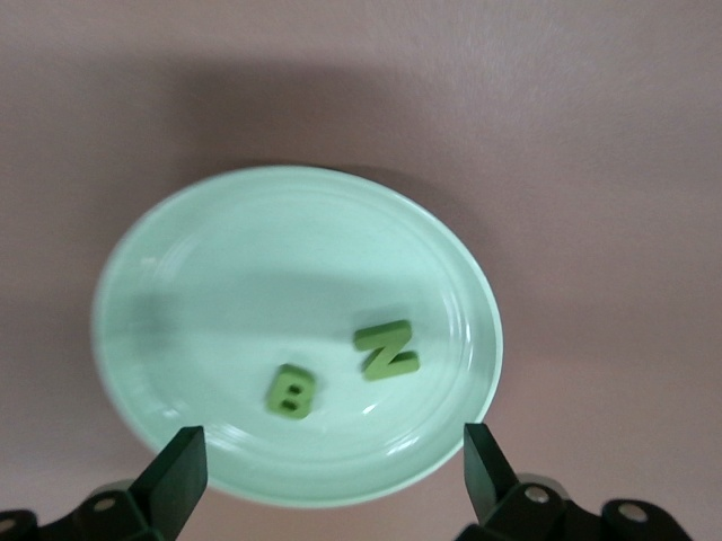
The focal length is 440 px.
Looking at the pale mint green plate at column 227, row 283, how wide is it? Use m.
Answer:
0.196 metres.
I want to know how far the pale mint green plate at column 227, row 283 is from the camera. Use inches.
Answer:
8.7 inches.
